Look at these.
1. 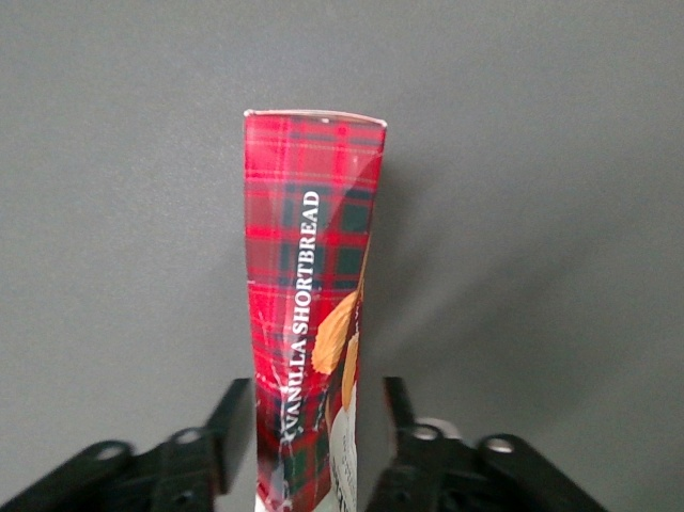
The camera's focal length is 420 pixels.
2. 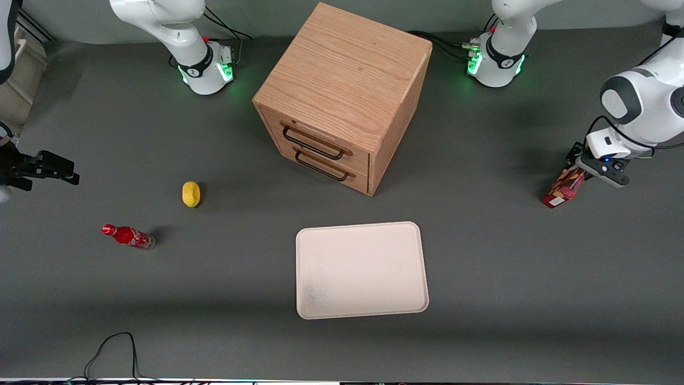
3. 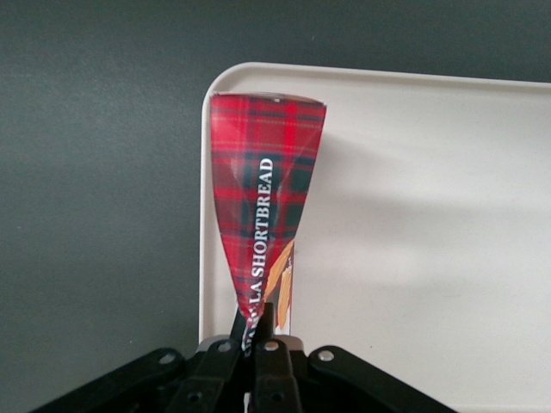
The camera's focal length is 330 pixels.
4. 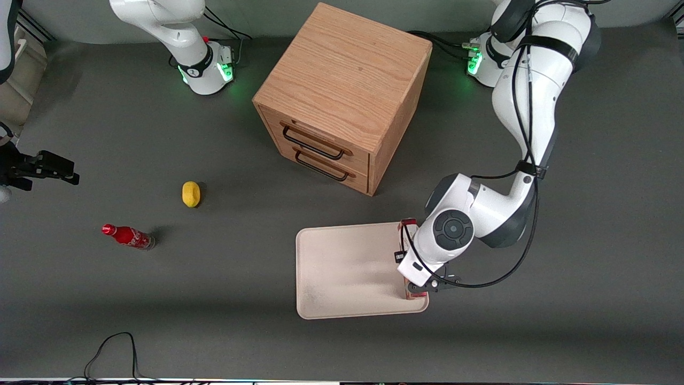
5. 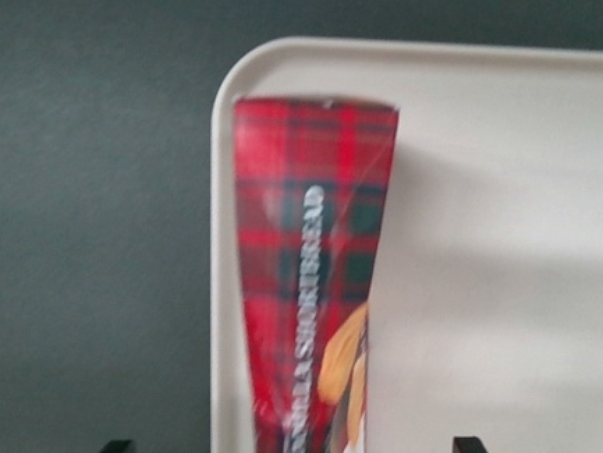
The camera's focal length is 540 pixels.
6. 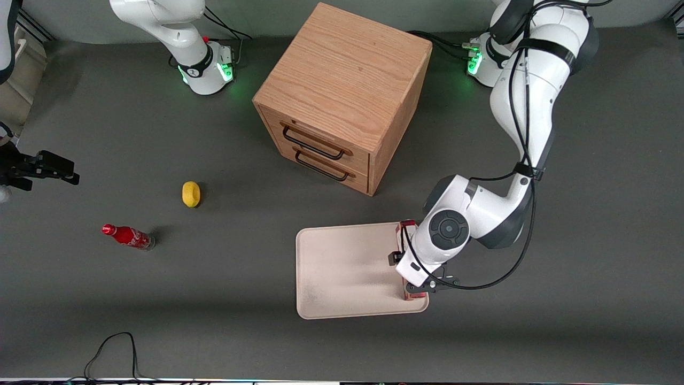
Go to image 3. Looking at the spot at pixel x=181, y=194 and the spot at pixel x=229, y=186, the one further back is the spot at pixel x=181, y=194.
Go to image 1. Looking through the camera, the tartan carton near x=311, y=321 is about 12 cm away.
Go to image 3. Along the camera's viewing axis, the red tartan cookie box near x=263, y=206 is 11 cm out.
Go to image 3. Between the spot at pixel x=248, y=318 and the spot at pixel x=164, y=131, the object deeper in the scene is the spot at pixel x=164, y=131.
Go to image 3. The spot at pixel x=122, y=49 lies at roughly 22 cm from the camera.
